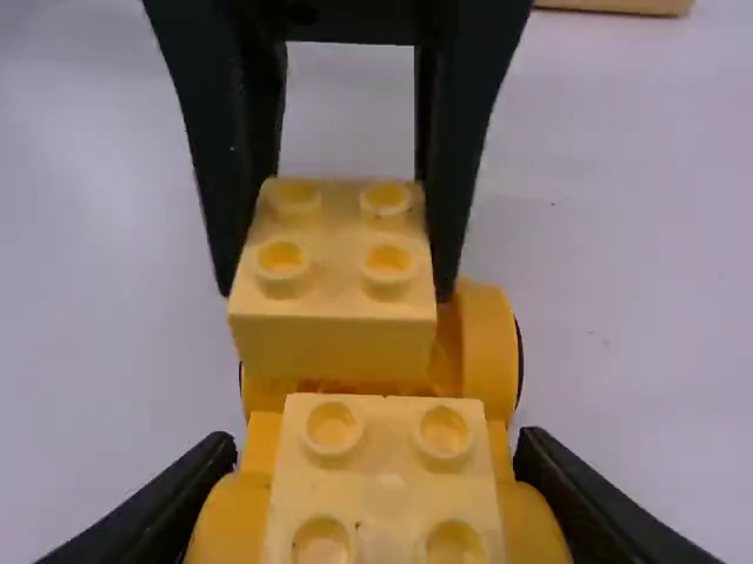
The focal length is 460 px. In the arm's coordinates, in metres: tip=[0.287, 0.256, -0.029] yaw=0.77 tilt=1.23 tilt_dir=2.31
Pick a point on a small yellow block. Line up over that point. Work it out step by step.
Small yellow block: pixel (385, 478)
Spot straight below the gripper: (381, 456)
Gap right in the image ≈ 0.000 m
Gap up in the image ≈ -0.016 m
Image right, in the arm's axes = (cos(yaw), sin(yaw)) = (cos(0.77), sin(0.77)) = (0.718, 0.696)
Image up, in the arm's axes = (-sin(yaw), cos(yaw)) = (-0.696, 0.718)
Move = gap right × image right + gap up × image up = 0.000 × (0.718, 0.696) + (-0.016) × (-0.696, 0.718) = (0.011, -0.011) m
Target = tip + move = (0.287, 0.256) + (0.011, -0.011) = (0.298, 0.245) m
Length of the move = √(0.011² + (-0.011)²) = 0.016 m
Lined up before the move (within 0.02 m)? 0.016 < 0.02, so yes
